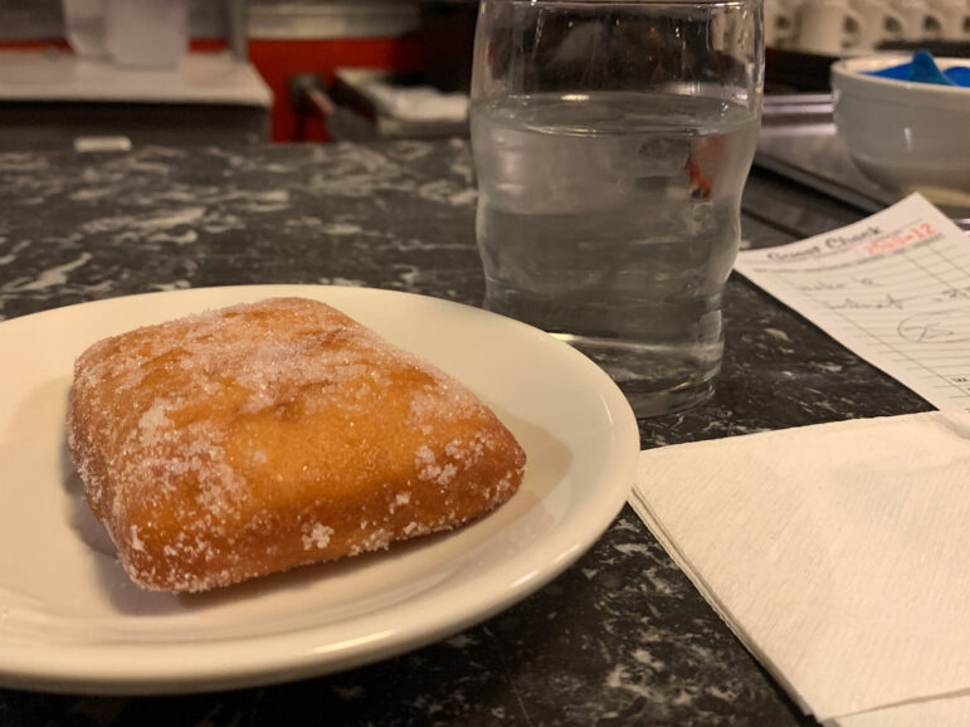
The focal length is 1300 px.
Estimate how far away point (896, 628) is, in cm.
29.3
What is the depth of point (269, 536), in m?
0.286
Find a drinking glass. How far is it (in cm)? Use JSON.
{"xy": [618, 172], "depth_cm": 35.1}
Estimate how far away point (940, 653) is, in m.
0.288
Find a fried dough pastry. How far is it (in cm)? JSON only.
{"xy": [273, 444], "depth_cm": 29.2}
